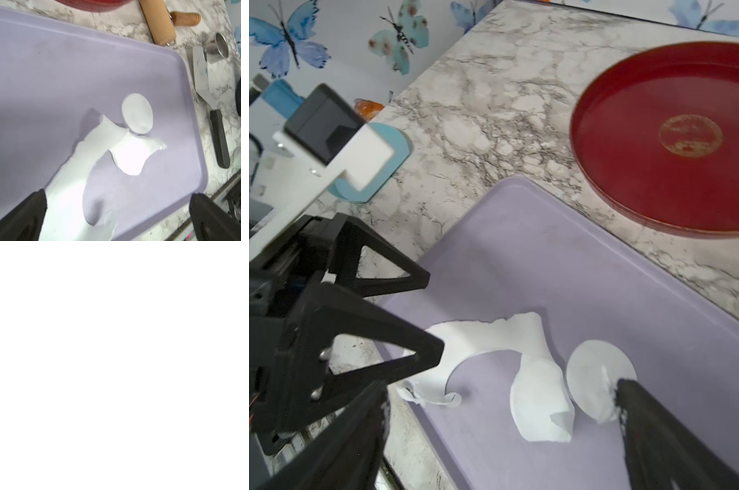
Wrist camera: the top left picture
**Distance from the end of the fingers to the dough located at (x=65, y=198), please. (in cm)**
10.7

